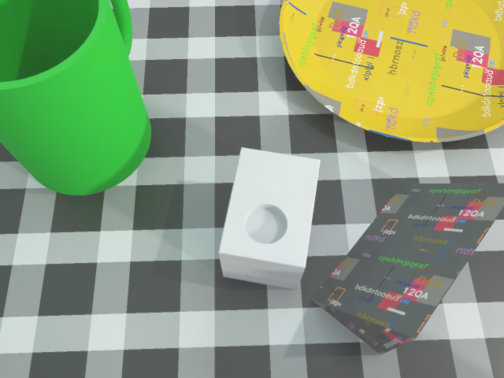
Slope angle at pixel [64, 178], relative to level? around 89 deg
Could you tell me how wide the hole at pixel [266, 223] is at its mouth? around 1 in
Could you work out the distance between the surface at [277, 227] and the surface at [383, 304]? around 3 in
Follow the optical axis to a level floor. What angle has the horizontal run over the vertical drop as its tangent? around 25 deg
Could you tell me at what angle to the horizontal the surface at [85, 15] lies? around 90 deg
